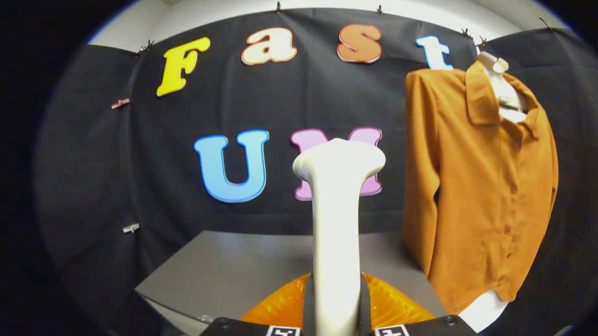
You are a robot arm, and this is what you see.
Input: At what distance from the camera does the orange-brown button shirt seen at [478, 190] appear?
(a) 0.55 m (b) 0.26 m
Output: b
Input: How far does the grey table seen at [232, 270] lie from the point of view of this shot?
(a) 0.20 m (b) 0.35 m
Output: b
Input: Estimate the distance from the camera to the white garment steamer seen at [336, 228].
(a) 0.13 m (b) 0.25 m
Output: a
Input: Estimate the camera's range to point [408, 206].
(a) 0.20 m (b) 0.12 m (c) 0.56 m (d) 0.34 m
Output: d
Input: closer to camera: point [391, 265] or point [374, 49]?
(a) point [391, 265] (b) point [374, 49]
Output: a
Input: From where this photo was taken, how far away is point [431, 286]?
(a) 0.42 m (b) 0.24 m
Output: b
